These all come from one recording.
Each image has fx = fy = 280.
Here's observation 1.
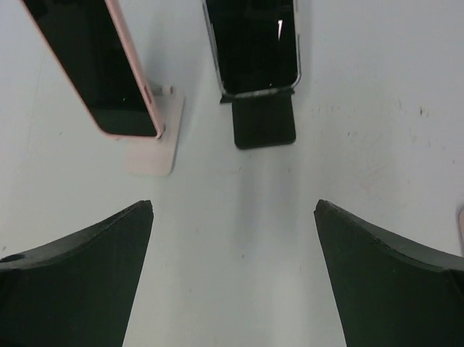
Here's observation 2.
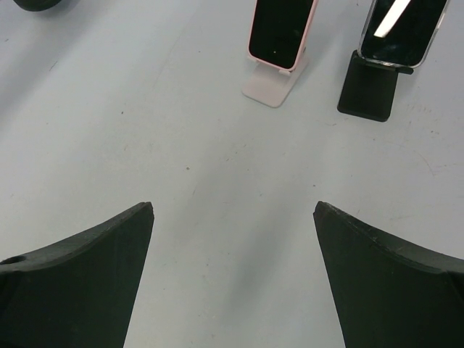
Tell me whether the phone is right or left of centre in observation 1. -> left
